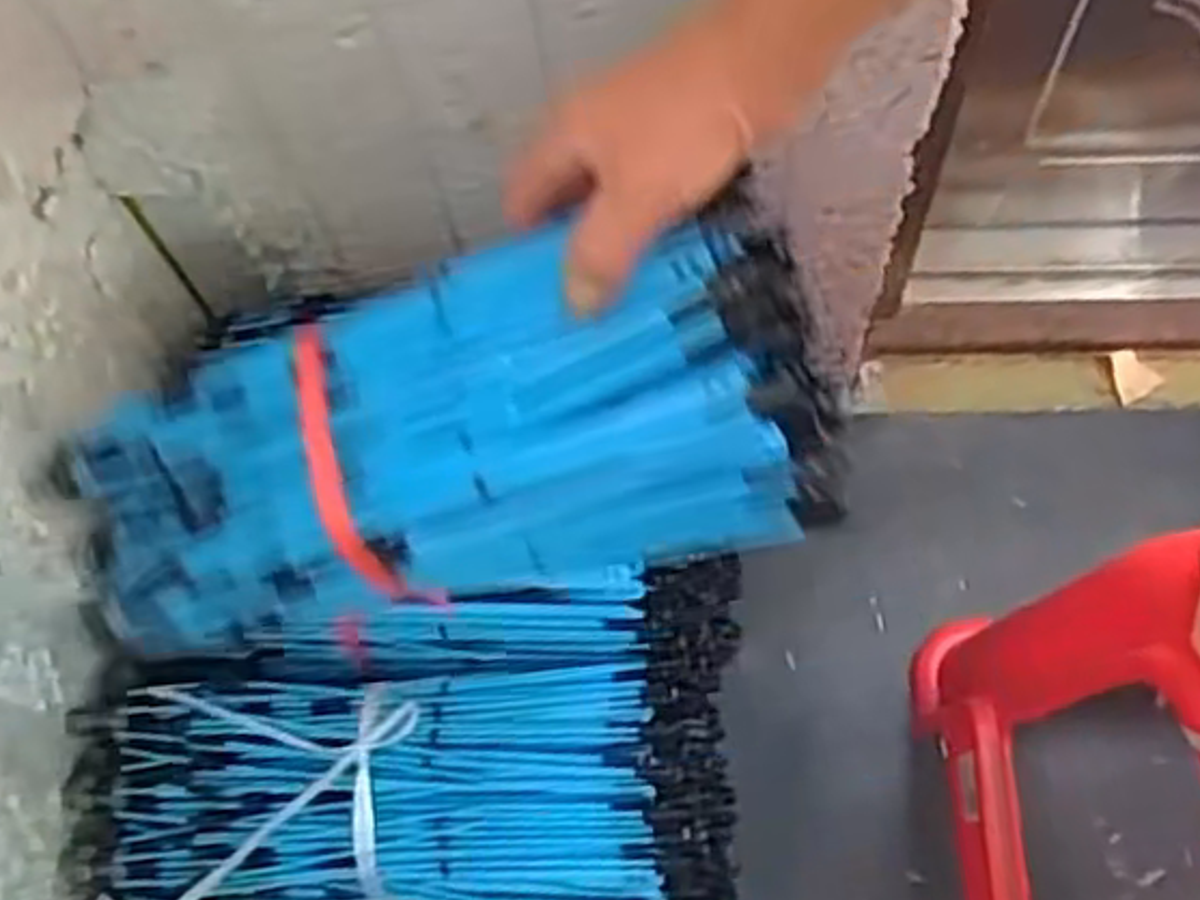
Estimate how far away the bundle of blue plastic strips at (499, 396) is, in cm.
50.4
